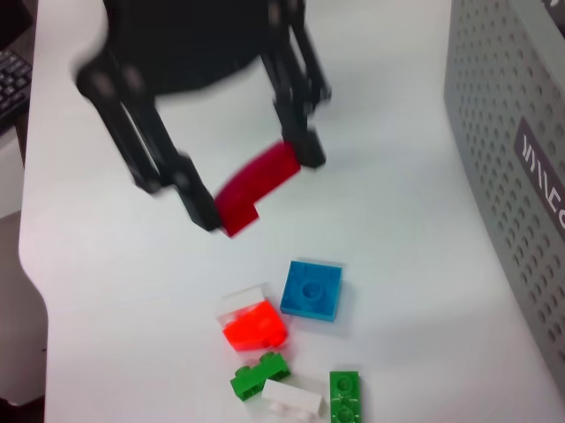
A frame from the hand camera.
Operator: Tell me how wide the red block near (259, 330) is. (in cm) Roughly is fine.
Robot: 3 cm
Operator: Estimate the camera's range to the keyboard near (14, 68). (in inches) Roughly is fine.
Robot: 30 in
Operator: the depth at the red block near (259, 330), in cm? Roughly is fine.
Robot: 30 cm
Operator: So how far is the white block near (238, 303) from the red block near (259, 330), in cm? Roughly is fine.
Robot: 2 cm
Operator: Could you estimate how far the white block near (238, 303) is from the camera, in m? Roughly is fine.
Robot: 0.31 m
